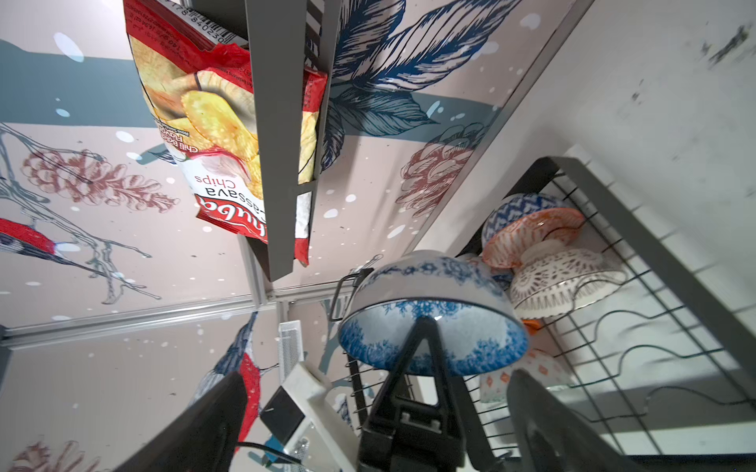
<question>For someone facing the lens head-on, which arm, right or left, would have to reach across their body to touch the blue-flowered bowl located at column 521, row 205?</question>
<answer>Right.</answer>
<question>Say the white lattice bowl located at column 565, row 279 is blown leftward. Does it drift toward the middle or the edge of the image?</question>
<answer>The middle.</answer>
